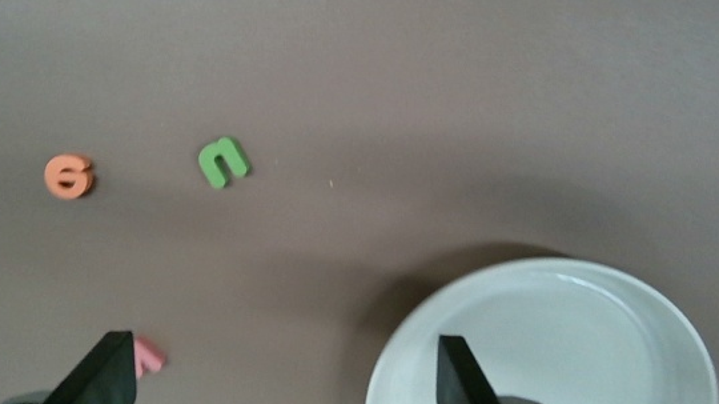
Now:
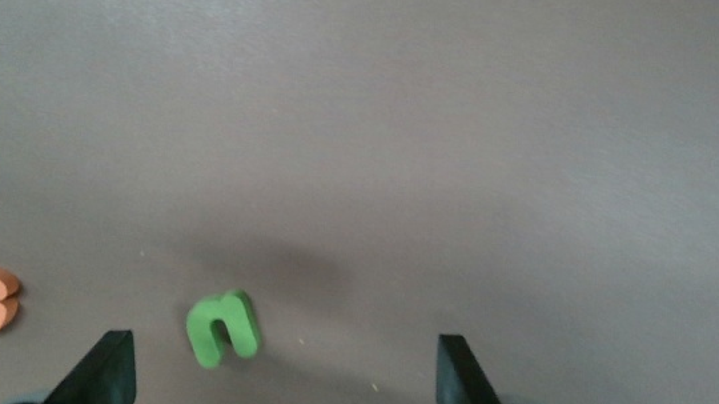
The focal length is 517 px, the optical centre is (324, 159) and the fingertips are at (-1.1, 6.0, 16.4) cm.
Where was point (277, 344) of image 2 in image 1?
[261, 167]
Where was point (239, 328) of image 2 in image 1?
[233, 159]
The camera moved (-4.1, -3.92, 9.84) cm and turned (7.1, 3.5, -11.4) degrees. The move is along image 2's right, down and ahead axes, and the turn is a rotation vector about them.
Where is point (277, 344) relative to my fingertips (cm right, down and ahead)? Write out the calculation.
Same point in image 1: (261, 167)
Lens distortion: small
With the camera's turn undone = (261, 167) rotated by (-7.1, -3.5, 11.4) degrees = (221, 215)
Disparity in y = 215 - 344 = -129 px
Pixels from centre = 215 - 159 = 56 px
Depth = (focal length × move down - pixels from centre × move ahead) / disparity = (517 × (-3.92) - 56 × 9.84) / (-129) = (-2026.64 - 551.04) / (-129) = -2577.68 / (-129) = 20.0 cm
Right of the camera = (x - centre x) × depth / focal length = (277 - 324) × 20.0 / 517 = -1.8 cm
Down from the camera = (y - centre y) × depth / focal length = (344 - 159) × 20.0 / 517 = 7.2 cm
Offset = (right, down, depth) - fingertips = (-1.8, 7.2, 20.0) - (-1.1, 6.0, 16.4) = (-0.7, 1.2, 3.6) cm
Between the fingers? no
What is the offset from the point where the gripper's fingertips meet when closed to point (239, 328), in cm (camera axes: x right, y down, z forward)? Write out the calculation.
Same point in image 1: (233, 159)
Lens distortion: small
With the camera's turn undone = (233, 159) rotated by (-7.1, -3.5, 11.4) degrees = (195, 202)
Disparity in y = 202 - 328 = -126 px
Pixels from centre = 202 - 159 = 43 px
Depth = (focal length × move down - pixels from centre × move ahead) / disparity = (517 × (-3.92) - 43 × 9.84) / (-126) = (-2026.64 - 423.12) / (-126) = -2449.76 / (-126) = 19.4 cm
Right of the camera = (x - centre x) × depth / focal length = (239 - 324) × 19.4 / 517 = -3.2 cm
Down from the camera = (y - centre y) × depth / focal length = (328 - 159) × 19.4 / 517 = 6.3 cm
Offset = (right, down, depth) - fingertips = (-3.2, 6.3, 19.4) - (-1.1, 6.0, 16.4) = (-2.1, 0.3, 3.0) cm
Between the fingers? no
